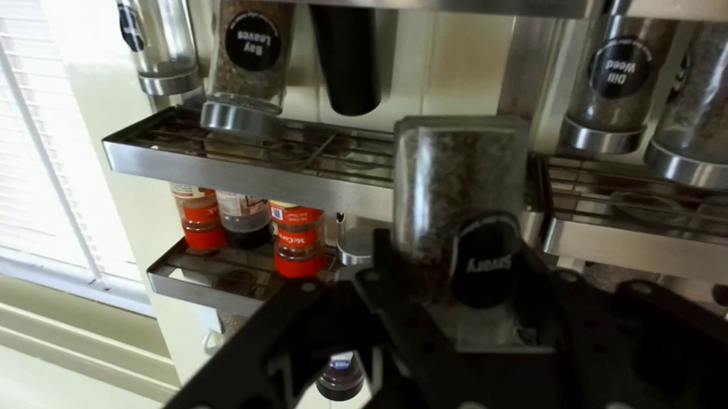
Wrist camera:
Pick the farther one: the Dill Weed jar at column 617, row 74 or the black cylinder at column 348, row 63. I think the black cylinder.
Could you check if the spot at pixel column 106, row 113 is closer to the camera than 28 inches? Yes.
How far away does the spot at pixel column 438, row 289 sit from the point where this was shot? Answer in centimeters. 13.9 centimeters or so.
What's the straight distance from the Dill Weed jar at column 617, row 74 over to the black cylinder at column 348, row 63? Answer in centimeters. 14.9 centimeters
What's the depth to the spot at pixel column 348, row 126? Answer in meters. Roughly 0.333 meters from the viewpoint.
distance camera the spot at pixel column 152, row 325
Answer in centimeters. Close to 75.1 centimeters.
